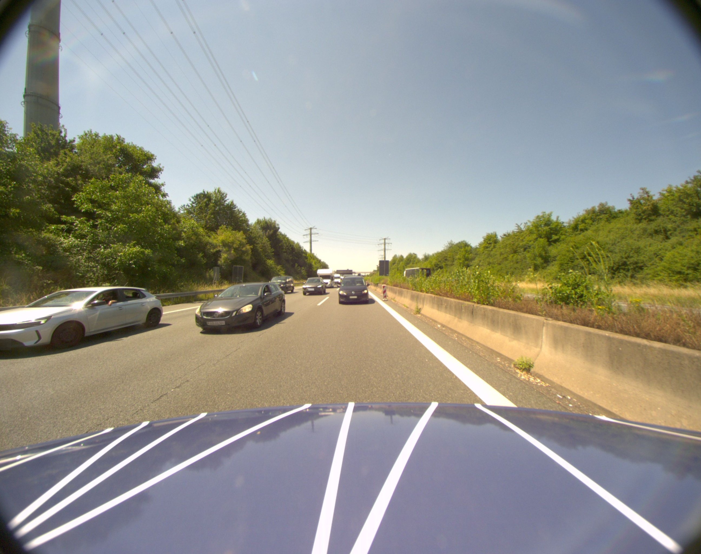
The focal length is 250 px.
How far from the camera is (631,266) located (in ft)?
71.4

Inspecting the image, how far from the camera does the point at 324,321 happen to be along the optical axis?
31.3 feet

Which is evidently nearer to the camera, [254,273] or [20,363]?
[20,363]

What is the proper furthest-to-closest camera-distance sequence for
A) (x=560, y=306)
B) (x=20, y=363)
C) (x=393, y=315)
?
(x=393, y=315) > (x=20, y=363) > (x=560, y=306)

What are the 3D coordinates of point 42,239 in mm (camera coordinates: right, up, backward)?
(-20218, 2609, -16106)

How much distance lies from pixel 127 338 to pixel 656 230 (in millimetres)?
38116

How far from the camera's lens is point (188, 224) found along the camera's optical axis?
30468mm

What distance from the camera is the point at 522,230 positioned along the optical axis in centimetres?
4178

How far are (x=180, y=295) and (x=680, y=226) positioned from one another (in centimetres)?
4031

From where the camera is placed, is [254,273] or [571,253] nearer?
[571,253]

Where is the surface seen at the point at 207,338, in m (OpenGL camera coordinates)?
(-4.24, -1.72, -7.25)

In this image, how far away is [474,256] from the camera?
5772 centimetres

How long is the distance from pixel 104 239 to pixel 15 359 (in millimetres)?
16619

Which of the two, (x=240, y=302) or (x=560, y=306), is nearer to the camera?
(x=560, y=306)

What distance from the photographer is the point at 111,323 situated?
701 centimetres

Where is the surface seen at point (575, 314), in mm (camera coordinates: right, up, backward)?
(4059, -629, -4459)

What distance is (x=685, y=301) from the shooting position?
1547 cm

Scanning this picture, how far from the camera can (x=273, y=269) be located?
166ft

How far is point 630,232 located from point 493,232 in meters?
35.3

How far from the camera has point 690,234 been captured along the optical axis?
63.6 ft

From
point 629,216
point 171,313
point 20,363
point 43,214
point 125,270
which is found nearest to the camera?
point 20,363

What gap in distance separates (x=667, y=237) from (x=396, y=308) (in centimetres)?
2791

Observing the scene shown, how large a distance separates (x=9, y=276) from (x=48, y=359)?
40.2 feet
